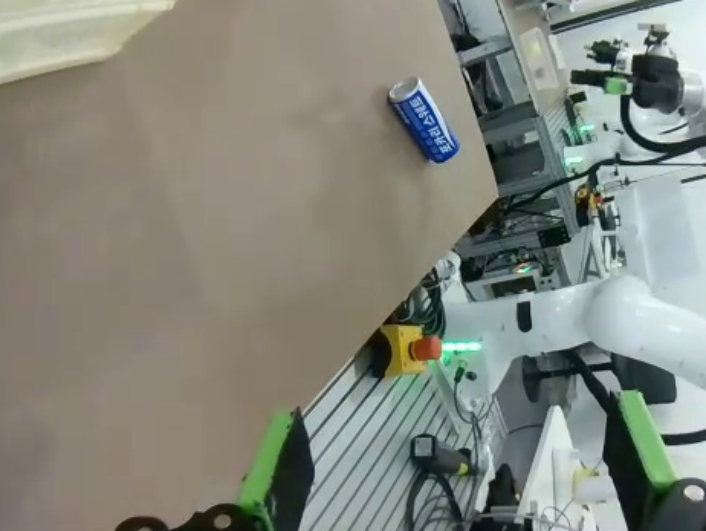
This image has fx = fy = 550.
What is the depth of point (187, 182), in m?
0.416
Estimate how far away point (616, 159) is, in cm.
248.8
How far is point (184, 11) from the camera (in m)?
0.430
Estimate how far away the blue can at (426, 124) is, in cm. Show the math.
Actual size ≈ 13.3 cm
Opposite edges: (400, 83), (447, 158)
Size in the image = √((447 - 400)² + (158 - 83)²) = 89 px
Depth = focal length × actual size / size in the image = 550 × 13.3 / 89 = 82.2 cm
